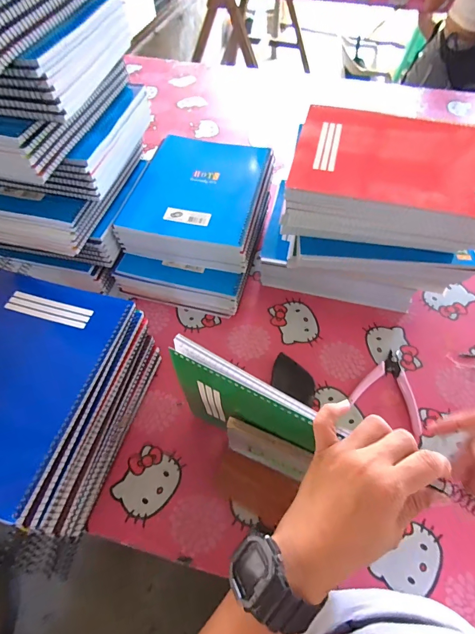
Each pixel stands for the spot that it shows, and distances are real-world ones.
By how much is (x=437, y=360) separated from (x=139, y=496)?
0.468 m

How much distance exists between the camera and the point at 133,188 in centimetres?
57.4

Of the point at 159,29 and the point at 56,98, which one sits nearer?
the point at 56,98

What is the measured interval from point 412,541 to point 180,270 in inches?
18.92

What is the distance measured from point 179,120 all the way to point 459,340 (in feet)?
2.691

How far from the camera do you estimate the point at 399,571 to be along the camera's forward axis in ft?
1.294

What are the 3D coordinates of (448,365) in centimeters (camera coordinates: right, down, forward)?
(32.0, 7.3, 52.5)

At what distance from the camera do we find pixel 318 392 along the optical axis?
0.508 meters

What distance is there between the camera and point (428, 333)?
1.819ft

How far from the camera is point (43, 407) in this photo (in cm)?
54.5

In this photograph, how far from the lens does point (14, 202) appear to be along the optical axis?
0.496 metres

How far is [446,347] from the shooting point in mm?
541

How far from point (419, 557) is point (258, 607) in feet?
0.937

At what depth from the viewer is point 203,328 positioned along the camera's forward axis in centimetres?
56.7

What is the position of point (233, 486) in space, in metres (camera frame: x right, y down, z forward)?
(-0.005, 0.215, 0.439)

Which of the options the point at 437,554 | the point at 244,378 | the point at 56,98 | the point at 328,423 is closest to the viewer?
the point at 328,423

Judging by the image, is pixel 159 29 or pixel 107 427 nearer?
pixel 107 427

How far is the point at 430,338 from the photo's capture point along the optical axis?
549mm

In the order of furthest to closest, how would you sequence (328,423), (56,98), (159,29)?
(159,29) → (56,98) → (328,423)

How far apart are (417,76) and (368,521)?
5.946 ft

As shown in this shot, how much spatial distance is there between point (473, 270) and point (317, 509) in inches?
16.41

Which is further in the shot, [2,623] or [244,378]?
[2,623]

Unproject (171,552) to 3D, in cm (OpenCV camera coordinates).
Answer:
(-7.8, 27.7, 40.6)
